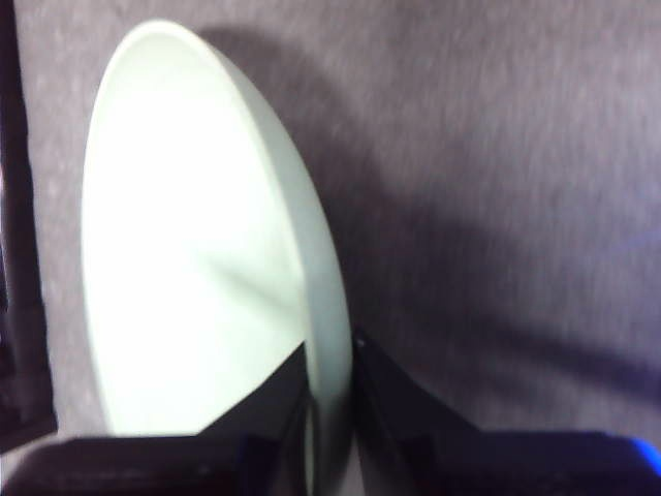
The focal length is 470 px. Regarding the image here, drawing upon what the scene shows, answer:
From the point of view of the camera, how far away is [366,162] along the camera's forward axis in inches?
6.06

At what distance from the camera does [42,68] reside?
28.4 cm

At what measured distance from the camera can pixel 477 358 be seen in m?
0.14

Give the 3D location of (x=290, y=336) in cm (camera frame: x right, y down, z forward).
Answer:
(-1.7, 3.1, 16.7)

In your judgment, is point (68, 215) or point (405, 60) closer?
point (405, 60)

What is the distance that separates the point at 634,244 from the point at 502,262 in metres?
0.03

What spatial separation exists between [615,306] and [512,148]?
0.05 m

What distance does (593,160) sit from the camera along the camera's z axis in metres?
0.12

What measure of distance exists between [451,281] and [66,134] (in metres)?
0.25

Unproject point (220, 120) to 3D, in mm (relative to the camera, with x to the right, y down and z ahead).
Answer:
(-42, -45, 166)

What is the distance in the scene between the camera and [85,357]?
1.009 feet

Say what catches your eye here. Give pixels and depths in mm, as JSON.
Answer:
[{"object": "green plate", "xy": [195, 238], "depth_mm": 202}]

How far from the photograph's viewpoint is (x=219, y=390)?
0.20 meters

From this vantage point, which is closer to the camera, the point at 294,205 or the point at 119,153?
the point at 294,205

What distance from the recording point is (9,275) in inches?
12.60

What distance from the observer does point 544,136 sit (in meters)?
0.12

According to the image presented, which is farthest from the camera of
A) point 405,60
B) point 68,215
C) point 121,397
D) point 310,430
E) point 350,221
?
point 68,215

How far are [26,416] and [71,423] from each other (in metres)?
0.04
